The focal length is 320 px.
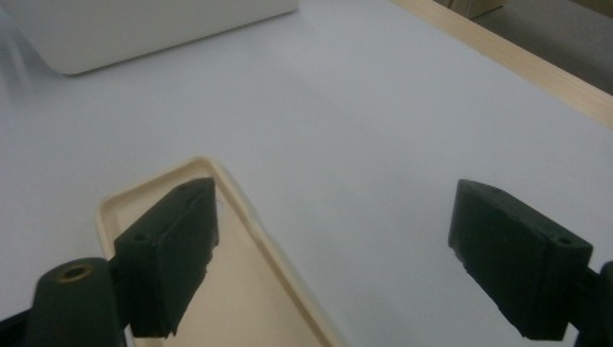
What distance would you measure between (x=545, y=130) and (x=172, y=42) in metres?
0.352

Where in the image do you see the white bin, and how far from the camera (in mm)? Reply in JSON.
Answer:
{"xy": [136, 29], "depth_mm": 278}

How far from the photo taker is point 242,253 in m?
0.191

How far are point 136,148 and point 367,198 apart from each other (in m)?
0.176

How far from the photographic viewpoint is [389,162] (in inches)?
9.50

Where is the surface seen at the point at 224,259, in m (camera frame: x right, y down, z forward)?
(-0.049, 0.052, 0.188)

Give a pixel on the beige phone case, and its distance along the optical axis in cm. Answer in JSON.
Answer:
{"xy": [239, 289], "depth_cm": 17.8}

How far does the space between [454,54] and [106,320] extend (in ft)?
1.231

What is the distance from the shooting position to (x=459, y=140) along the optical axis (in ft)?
0.850

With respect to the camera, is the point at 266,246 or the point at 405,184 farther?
the point at 405,184

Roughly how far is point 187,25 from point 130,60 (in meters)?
0.063

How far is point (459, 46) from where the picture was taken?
345mm

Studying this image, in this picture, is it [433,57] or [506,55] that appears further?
[506,55]

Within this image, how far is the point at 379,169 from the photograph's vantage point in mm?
237

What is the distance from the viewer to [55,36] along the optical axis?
25.1 centimetres

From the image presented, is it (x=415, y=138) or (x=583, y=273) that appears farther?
(x=415, y=138)

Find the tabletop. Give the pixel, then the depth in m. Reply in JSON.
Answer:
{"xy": [376, 117], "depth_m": 0.270}

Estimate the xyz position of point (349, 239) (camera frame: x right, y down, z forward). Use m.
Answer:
(0.028, 0.042, 0.202)

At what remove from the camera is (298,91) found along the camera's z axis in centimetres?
28.6

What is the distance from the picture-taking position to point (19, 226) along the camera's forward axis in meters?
0.196
